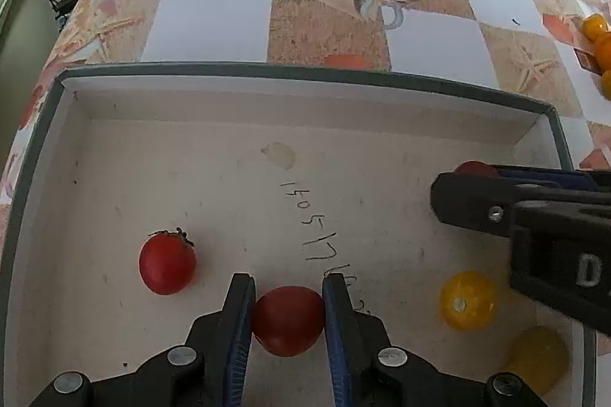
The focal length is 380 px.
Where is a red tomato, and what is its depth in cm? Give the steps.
Pixel: (168, 260)
Edge pixels: (161, 231), (173, 293)
Span in the image = sqrt((173 - 161)**2 + (293 - 231)**2) = 63 px
True span ~ 2.1 cm
Distance = focal length * true span / span in the image = 380 * 2.1 / 63 = 12.7 cm
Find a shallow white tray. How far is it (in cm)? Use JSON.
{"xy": [290, 175], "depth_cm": 14.6}
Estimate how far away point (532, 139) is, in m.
0.143
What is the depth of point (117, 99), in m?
0.139
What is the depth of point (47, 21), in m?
0.566
